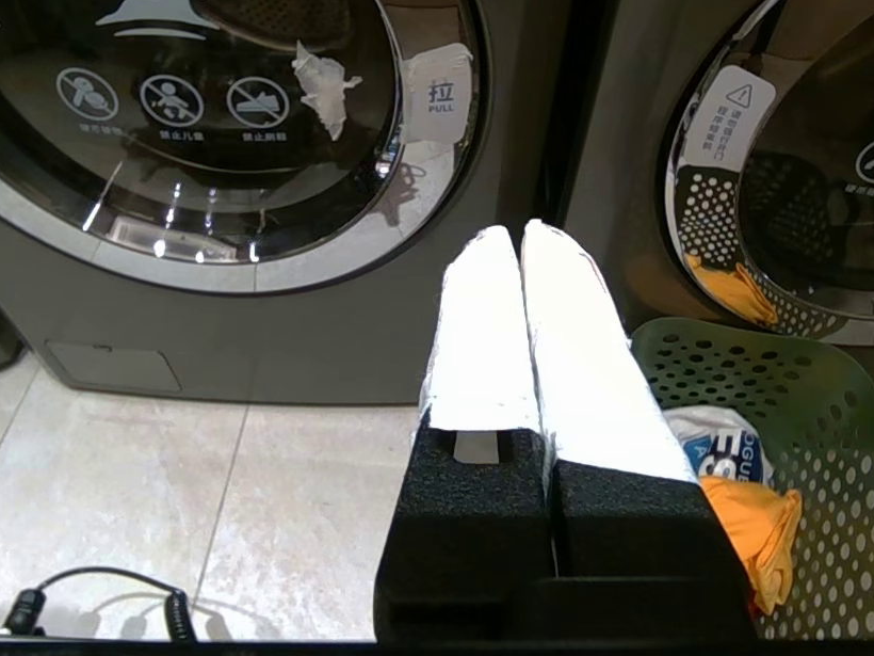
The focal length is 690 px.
Express, in the camera's frame, the shift needed to bring the white pull label at pixel column 740, row 97 to the location of the green basket at pixel column 787, row 380: left/right, up/down, forward/back.
(a) left by 17.4 centimetres, up by 27.7 centimetres, forward by 28.3 centimetres
(b) left by 17.4 centimetres, down by 27.7 centimetres, forward by 28.3 centimetres
(c) right by 17.4 centimetres, down by 27.7 centimetres, forward by 28.3 centimetres
(d) right by 17.4 centimetres, up by 27.7 centimetres, forward by 28.3 centimetres

c

Is the white pull label narrow enough to fit between gripper fingers opened all the way to 3.3 centimetres?
(a) Yes
(b) No

b

Looking at the frame, which way is the white pull label from the yellow garment at pixel column 759, row 513, up or down?
(a) down
(b) up

b

To be centred horizontally in the shot, must the yellow garment at pixel column 759, row 513 move to the right or to the left?
(a) left
(b) right

a

Is the yellow garment at pixel column 759, row 513 closer to the camera than the white pull label? Choose closer if so, farther if not.
(a) closer
(b) farther

b

